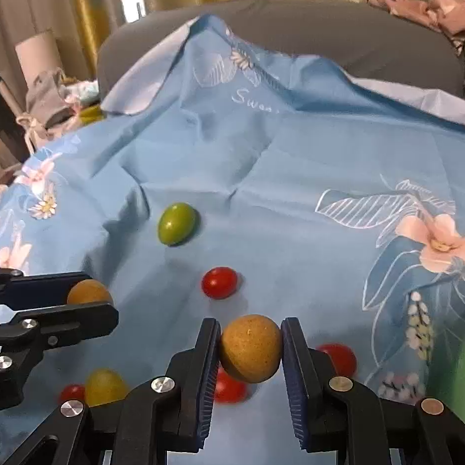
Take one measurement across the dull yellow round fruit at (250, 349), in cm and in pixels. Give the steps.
Real span ≈ 2.6 cm
Opposite edges: (250, 314), (250, 383)
Apparent span = 383 - 314 = 69 px
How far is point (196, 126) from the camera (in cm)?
42.4
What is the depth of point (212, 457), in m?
0.162
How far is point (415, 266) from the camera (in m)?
0.208
